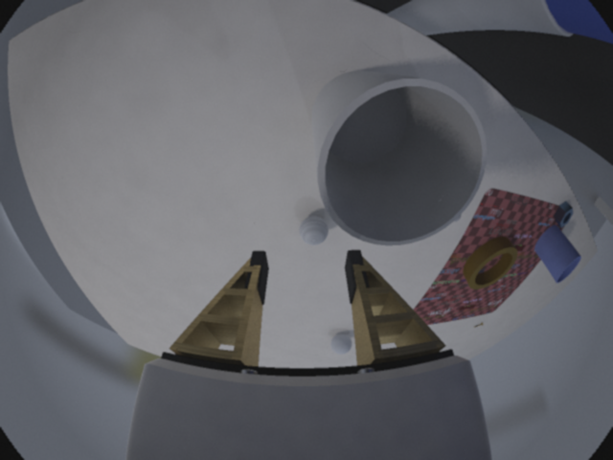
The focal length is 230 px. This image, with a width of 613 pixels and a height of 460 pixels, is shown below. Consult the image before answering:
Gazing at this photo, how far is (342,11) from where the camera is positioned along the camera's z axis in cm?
10.8

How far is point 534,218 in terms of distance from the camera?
0.227 meters

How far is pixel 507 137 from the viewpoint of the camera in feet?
0.523

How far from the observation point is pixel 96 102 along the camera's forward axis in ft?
0.430

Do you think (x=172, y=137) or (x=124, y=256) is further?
(x=124, y=256)

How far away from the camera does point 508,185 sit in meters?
0.197

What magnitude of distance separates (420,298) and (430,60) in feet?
1.146

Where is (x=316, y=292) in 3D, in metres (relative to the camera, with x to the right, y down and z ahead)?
(0.015, 0.091, 0.321)

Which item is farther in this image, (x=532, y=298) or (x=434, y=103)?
(x=532, y=298)

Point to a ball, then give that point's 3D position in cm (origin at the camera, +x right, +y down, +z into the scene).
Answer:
(313, 230), at (0.7, 0.0, 21.0)

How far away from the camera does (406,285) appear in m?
0.315

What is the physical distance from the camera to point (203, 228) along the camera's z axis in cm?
24.1

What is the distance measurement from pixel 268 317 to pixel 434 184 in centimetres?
34.4

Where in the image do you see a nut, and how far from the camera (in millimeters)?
(559, 214), 207 millimeters

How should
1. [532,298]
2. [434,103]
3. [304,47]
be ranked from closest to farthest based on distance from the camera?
[434,103], [304,47], [532,298]

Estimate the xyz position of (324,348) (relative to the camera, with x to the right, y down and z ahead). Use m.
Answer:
(0.042, 0.277, 0.480)

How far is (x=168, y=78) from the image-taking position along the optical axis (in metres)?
0.134

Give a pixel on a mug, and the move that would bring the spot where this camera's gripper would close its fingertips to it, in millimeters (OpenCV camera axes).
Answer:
(396,155), offset (74, -77, 56)

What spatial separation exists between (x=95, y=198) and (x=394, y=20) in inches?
14.90

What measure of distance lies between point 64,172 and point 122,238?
0.445 feet
